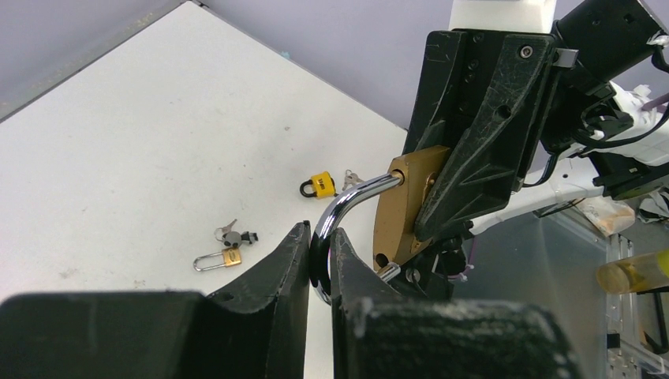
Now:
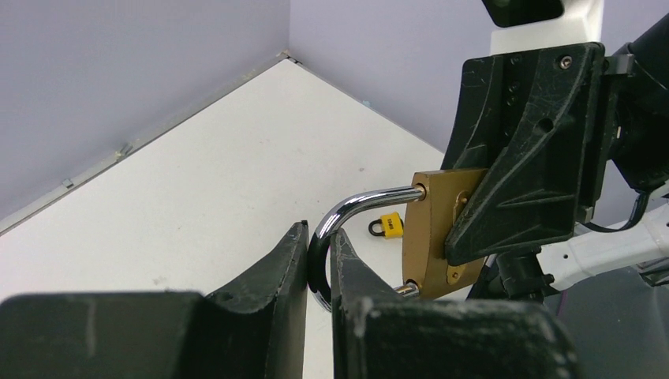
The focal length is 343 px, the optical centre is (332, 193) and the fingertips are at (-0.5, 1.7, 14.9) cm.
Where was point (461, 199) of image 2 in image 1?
[430, 180]
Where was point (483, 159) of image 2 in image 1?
[442, 135]
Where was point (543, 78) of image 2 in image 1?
[505, 65]
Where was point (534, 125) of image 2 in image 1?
[494, 110]
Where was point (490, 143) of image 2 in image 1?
[447, 118]
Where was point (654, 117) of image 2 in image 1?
[570, 89]
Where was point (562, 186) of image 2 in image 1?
[505, 162]
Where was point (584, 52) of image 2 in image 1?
[544, 46]
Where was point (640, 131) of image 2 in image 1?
[559, 102]
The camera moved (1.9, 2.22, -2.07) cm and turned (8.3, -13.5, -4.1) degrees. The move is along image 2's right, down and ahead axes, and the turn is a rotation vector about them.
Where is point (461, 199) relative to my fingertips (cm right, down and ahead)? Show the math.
Same point in image 1: (430, 180)
Lens distortion: small
With the camera's turn undone = (430, 180) rotated by (-8.3, 13.5, 4.1) degrees = (526, 242)
Parallax in x = 526 - 461 = 65 px
Pixels from centre = 526 - 332 = 194 px
Depth = (focal length * move right - pixels from centre * move ahead) / parallax = (343 * 1.9 - 194 * (-2.07)) / 65 = (651.7 - (-401.58)) / 65 = 1053.28 / 65 = 16.2 cm
Right of the camera = (x - centre x) * depth / focal length = (461 - 332) * 16.2 / 343 = 6.1 cm
Down from the camera = (y - centre y) * depth / focal length = (199 - 193) * 16.2 / 343 = 0.3 cm
From the fingertips = (right, down, depth) - fingertips = (6.1, 0.3, 16.2) - (-0.5, 1.7, 14.9) = (6.6, -1.4, 1.3) cm
If I closed now, would that point be between the fingertips? no
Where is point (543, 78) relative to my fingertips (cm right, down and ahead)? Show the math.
Same point in image 1: (505, 65)
Lens distortion: small
With the camera's turn undone = (505, 65) rotated by (-8.3, 13.5, 4.1) degrees = (620, 120)
Parallax in x = 620 - 543 = 77 px
Pixels from centre = 620 - 332 = 288 px
Depth = (focal length * move right - pixels from centre * move ahead) / parallax = (343 * 1.9 - 288 * (-2.07)) / 77 = (651.7 - (-596.16)) / 77 = 1247.86 / 77 = 16.2 cm
Right of the camera ~ 10.1 cm
Down from the camera ~ -5.5 cm
From the fingertips = (right, down, depth) - fingertips = (10.1, -5.5, 16.2) - (-0.5, 1.7, 14.9) = (10.6, -7.2, 1.3) cm
If I closed now, would that point be between the fingertips? no
